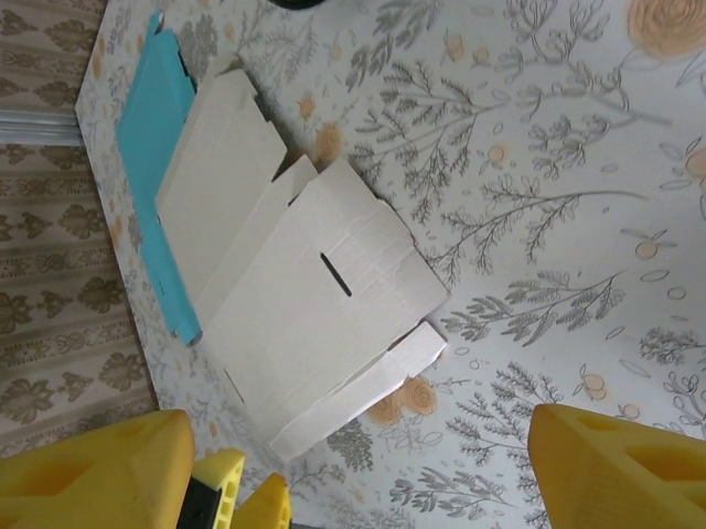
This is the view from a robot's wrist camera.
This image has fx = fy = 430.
Relative to my gripper, is the paper box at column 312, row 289 on the left or the right?
=> Left
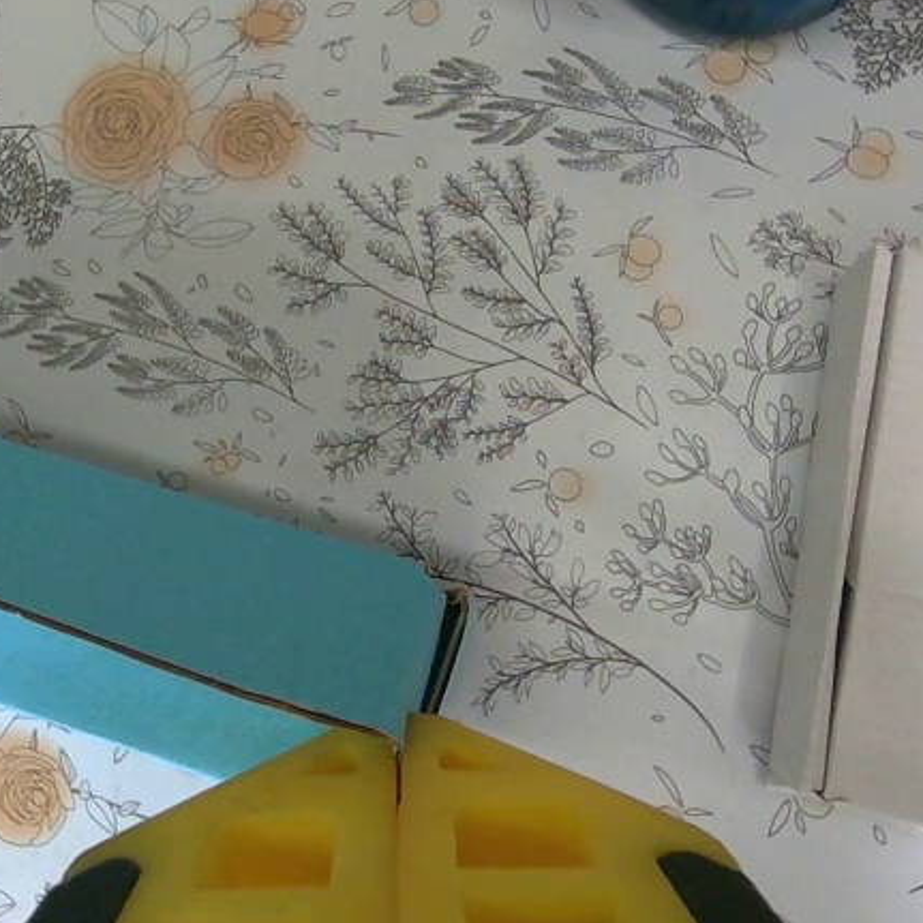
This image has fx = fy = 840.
Relative to my gripper, is the box at column 919, row 714 on the left or the right?
=> Right
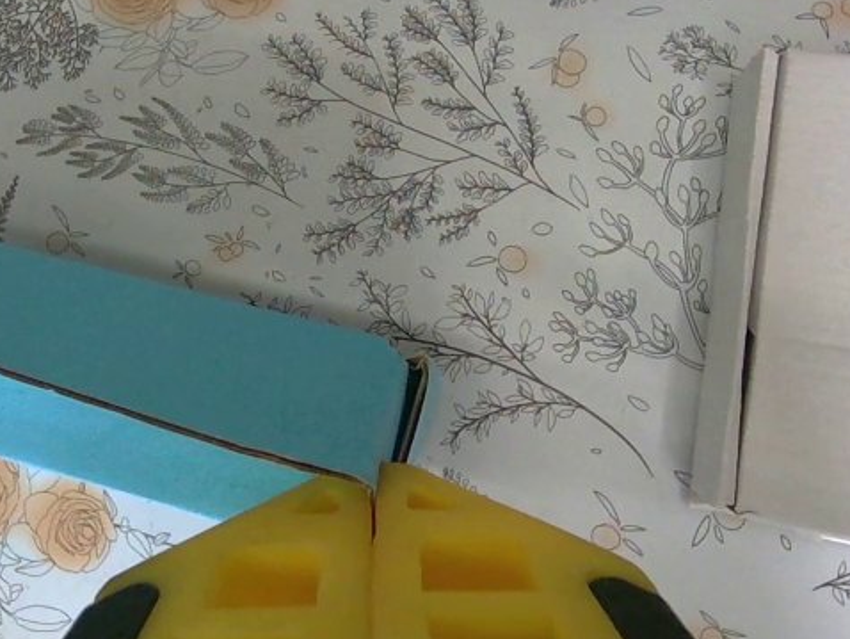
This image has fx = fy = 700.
Relative to my gripper, is the box at column 813, row 390 on the left or the right?
=> Right
